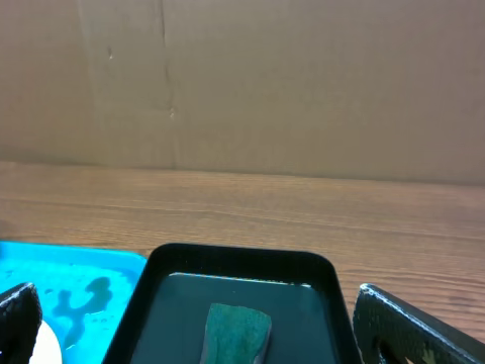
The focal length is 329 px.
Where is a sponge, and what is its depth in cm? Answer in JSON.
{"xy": [236, 330], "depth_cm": 26.9}
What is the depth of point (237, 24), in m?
0.52
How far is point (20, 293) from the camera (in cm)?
8.6
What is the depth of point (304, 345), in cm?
28.2
